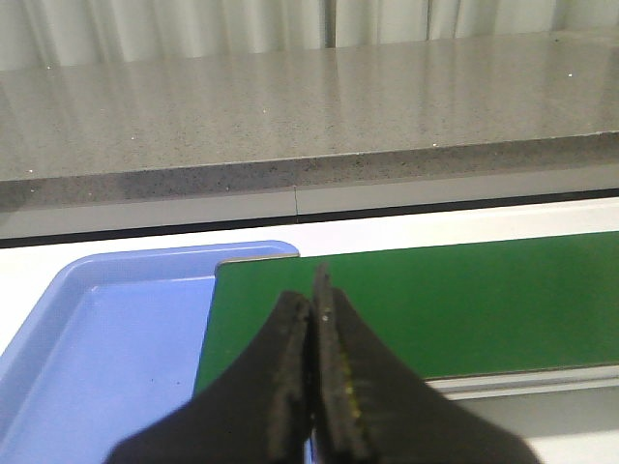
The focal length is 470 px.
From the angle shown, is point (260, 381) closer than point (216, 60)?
Yes

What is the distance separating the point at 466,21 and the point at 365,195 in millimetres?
741

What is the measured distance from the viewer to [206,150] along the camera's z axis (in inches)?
24.28

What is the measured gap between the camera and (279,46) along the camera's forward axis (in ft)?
3.760

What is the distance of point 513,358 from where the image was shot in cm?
32.7

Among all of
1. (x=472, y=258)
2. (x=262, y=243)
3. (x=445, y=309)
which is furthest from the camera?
(x=262, y=243)

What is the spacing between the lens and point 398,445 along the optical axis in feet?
0.199

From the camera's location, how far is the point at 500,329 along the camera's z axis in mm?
350

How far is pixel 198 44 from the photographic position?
1.131 metres

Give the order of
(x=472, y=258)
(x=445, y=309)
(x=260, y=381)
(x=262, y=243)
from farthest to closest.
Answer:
(x=262, y=243), (x=472, y=258), (x=445, y=309), (x=260, y=381)

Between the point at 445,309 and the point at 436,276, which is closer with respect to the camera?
the point at 445,309

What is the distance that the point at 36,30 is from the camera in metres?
1.081

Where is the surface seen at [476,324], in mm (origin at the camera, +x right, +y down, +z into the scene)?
(124, 85, 356)

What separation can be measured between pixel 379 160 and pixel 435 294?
23.5cm

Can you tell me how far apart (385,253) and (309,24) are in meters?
0.839

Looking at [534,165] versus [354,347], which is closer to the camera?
[354,347]

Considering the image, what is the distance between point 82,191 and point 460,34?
0.941 metres

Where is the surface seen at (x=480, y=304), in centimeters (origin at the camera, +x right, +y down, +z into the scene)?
(13.3, 7.4, 37.3)

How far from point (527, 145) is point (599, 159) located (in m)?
0.098

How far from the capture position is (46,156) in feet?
2.091

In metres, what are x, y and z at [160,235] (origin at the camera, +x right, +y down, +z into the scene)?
(-0.199, 0.033, 0.630)

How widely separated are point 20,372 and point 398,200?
1.459 feet

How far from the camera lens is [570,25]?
113.7 centimetres
